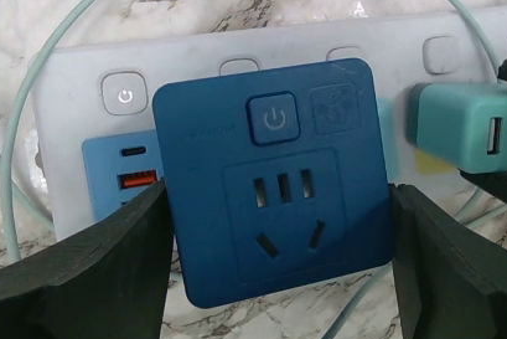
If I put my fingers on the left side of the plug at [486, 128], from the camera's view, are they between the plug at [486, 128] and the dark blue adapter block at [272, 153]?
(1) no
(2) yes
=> (2)
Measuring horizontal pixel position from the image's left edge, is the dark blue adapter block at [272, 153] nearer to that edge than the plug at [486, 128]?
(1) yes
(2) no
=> (1)
